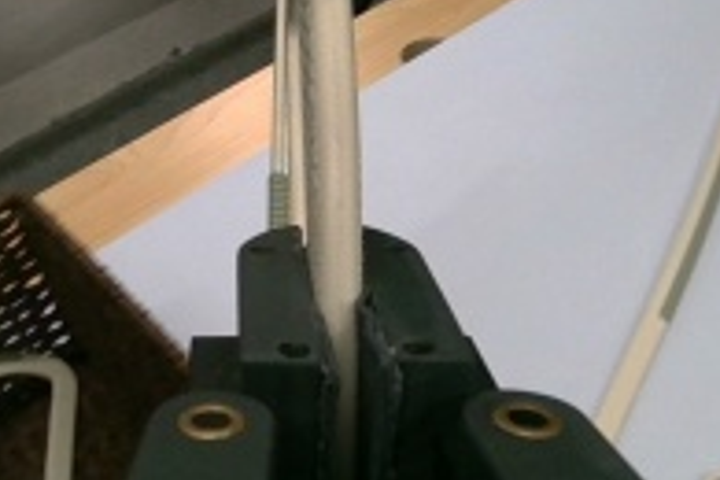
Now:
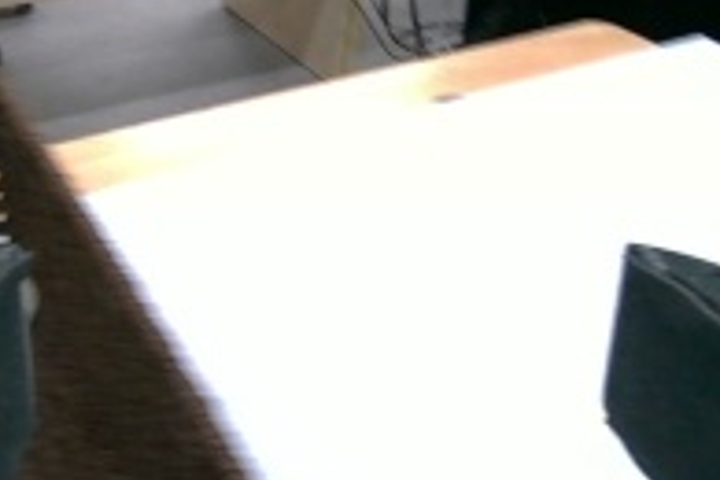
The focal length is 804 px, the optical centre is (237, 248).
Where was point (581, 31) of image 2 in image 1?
out of view
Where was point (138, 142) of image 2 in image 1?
[135, 163]
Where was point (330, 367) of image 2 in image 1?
hidden
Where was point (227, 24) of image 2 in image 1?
out of view
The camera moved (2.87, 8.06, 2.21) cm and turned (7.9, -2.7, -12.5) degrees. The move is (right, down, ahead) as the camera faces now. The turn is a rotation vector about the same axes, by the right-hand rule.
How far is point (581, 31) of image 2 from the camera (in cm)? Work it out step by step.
Same point in image 1: out of view, so can't triangulate
Depth ~ 73.5 cm
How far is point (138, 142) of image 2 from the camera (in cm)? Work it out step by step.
Same point in image 1: (135, 163)
Lens distortion: small
Corrected for the turn = (135, 163) rotated by (-7.9, 2.7, 12.5) degrees = (182, 258)
Parallax in y = 258 - 142 = 116 px
Pixels from centre = 258 - 248 = 10 px
Depth = (focal length * move down - pixels from centre * move ahead) / parallax = (804 * 8.06 - 10 * 2.21) / 116 = (6480.24 - 22.1) / 116 = 6458.14 / 116 = 55.7 cm
